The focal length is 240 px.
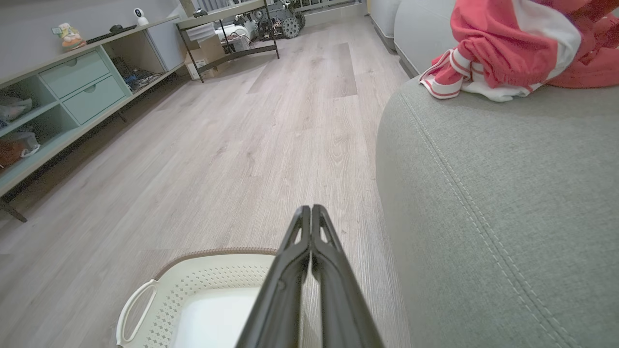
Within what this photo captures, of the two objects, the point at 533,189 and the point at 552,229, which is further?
the point at 533,189

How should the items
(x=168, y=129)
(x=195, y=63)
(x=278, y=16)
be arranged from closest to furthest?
(x=168, y=129)
(x=195, y=63)
(x=278, y=16)

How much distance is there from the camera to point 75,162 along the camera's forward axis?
1.457m

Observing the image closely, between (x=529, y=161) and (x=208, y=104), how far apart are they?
178.9 cm

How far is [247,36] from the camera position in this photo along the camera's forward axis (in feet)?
9.456

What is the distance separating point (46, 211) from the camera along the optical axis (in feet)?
3.553

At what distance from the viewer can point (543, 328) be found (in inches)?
6.29

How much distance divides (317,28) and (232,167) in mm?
2801

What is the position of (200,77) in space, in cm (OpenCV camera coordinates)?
(-96.0, -86.4, 214.2)

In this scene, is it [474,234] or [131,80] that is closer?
[474,234]

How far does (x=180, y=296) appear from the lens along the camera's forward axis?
0.512m

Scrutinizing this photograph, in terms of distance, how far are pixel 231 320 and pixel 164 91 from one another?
2368 mm

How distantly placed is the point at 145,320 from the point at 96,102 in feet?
5.001

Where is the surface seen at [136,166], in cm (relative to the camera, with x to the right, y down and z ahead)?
(-87.3, -4.1, 121.6)

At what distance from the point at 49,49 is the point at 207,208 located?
1.714 metres

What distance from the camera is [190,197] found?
3.023ft

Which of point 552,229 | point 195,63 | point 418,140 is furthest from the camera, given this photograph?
point 195,63

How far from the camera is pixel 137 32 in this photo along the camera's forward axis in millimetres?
1808

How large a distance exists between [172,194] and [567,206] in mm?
1079

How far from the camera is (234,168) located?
1.002m

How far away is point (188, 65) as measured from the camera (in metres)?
2.192

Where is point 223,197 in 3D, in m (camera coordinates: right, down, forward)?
(-0.307, 0.086, 0.874)

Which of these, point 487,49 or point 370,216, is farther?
point 370,216
